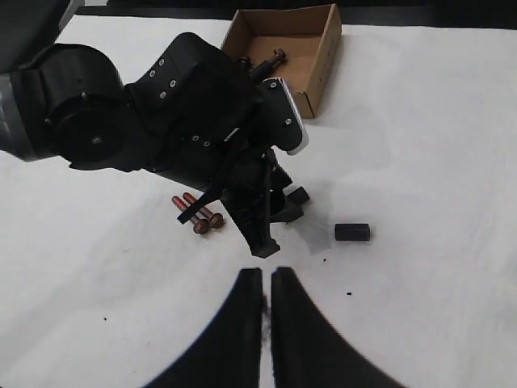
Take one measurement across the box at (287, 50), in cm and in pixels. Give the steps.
True size ≈ 15.3 cm
Endpoints: (227, 32), (330, 64)
Size in pixels = √((330 - 227)² + (64 - 32)²) = 108 px
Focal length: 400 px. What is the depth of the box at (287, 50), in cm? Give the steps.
Distance = focal length · true size / size in pixels = 400 · 15.3 / 108 = 56.7 cm
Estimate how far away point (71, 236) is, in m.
0.543
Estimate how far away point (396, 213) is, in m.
0.421
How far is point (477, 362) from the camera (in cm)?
34.0
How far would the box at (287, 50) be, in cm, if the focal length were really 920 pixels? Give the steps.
Distance = focal length · true size / size in pixels = 920 · 15.3 / 108 = 130.3 cm
